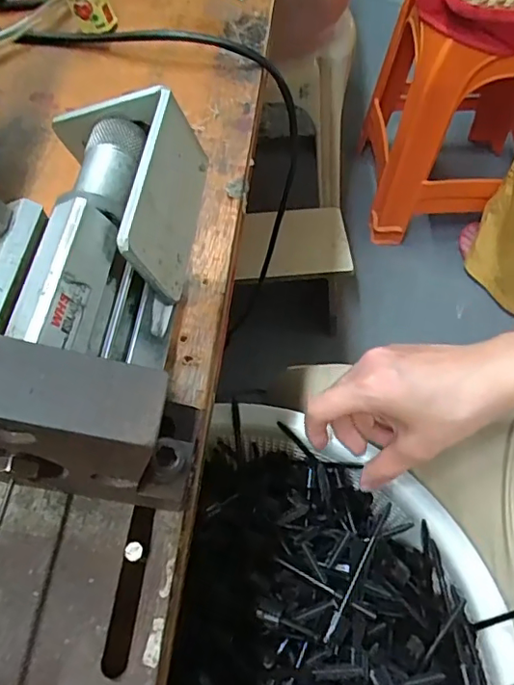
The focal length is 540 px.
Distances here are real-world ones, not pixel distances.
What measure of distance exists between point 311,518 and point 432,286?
0.819 meters

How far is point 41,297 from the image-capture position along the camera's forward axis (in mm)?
142

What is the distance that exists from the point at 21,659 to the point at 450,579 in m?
0.300

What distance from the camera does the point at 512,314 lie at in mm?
1091

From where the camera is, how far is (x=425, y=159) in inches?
41.47

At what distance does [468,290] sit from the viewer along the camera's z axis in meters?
1.110

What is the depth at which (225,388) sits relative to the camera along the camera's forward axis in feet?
3.310

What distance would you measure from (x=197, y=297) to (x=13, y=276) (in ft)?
0.371

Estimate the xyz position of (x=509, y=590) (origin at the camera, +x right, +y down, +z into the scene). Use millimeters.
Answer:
(157, 154, 351)

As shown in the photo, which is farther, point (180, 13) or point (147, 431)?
point (180, 13)

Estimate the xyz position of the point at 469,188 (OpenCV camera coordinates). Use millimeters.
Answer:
(422, -308, 1075)

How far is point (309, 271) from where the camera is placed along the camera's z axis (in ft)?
3.070

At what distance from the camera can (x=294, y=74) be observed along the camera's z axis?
83.8 cm

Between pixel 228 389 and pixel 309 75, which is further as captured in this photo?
pixel 228 389

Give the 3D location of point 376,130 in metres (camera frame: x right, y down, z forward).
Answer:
(0.276, -0.490, 1.236)

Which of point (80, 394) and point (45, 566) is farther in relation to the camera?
point (45, 566)

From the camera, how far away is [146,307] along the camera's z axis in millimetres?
176

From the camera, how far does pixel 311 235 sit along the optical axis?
3.152 feet

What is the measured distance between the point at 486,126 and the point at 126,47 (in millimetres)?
1234

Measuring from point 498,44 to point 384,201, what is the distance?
36.5cm

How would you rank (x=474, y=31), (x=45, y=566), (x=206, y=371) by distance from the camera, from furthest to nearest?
(x=474, y=31)
(x=206, y=371)
(x=45, y=566)

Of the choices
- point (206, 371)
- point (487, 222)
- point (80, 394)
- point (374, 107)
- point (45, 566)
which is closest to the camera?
point (80, 394)

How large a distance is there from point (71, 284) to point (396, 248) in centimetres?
110.6
